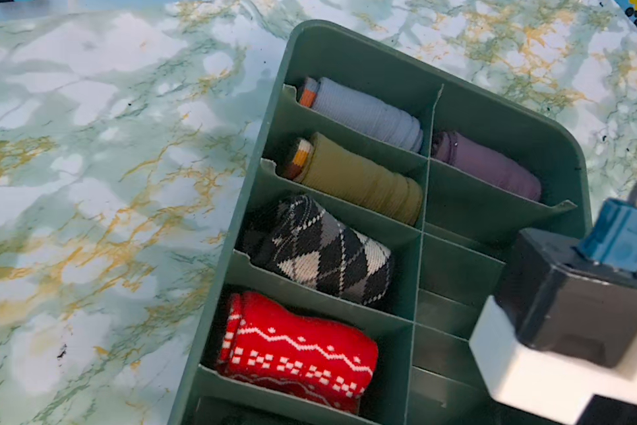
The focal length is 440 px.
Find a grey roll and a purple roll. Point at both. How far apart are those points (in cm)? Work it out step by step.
Grey roll: pixel (365, 114), depth ≈ 31.7 cm
Purple roll: pixel (487, 165), depth ≈ 33.7 cm
Gap across the image ≈ 10.1 cm
Depth gap = 33.7 − 31.7 = 2.0 cm
Straight-line distance = √(gap across the image² + depth gap²) = √(10.1² + 2.0²) = 10.3 cm
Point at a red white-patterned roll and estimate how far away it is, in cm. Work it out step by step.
Position in the image: (296, 354)
Edges: (223, 328), (371, 380)
Size in the image = √((371 − 223)² + (380 − 328)²) = 157 px
True size ≈ 8.9 cm
Distance = focal length × true size / size in the image = 440 × 8.9 / 157 = 24.9 cm
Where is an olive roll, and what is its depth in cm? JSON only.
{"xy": [357, 179], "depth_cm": 28.4}
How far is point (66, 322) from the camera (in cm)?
27.4
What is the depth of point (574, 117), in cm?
49.3
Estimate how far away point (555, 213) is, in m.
0.328
